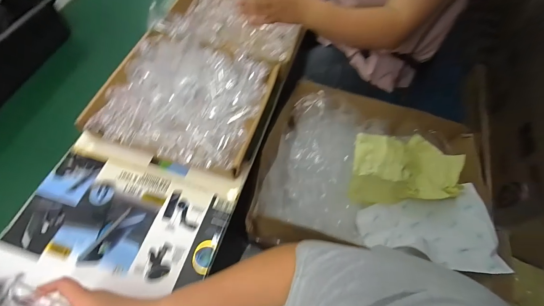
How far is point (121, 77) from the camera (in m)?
0.467
